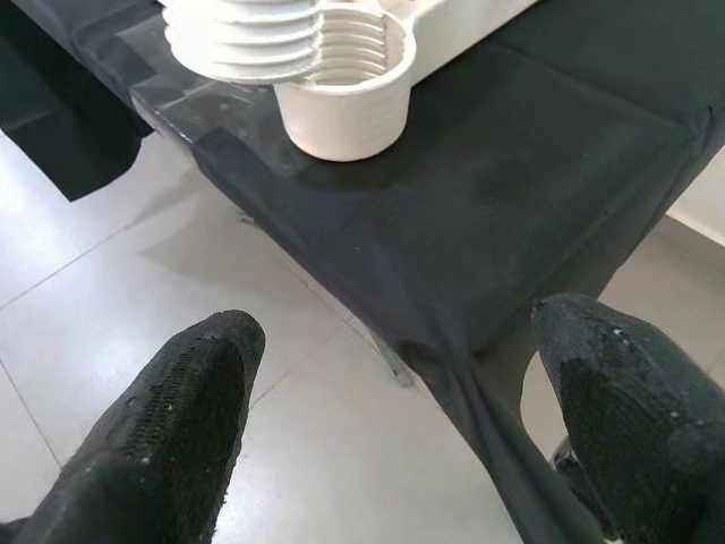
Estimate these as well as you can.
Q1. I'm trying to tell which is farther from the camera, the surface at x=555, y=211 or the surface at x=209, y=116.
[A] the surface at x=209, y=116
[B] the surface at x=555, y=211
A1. A

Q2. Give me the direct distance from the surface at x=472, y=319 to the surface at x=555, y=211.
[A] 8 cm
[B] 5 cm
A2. A

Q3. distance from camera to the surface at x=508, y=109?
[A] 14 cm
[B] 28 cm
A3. B

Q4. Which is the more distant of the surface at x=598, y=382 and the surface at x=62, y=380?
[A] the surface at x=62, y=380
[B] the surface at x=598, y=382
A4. A

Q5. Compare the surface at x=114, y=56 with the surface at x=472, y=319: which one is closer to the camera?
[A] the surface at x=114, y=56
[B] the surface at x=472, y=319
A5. B

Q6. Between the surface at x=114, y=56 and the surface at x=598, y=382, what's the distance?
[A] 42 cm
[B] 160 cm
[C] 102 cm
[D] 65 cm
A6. A

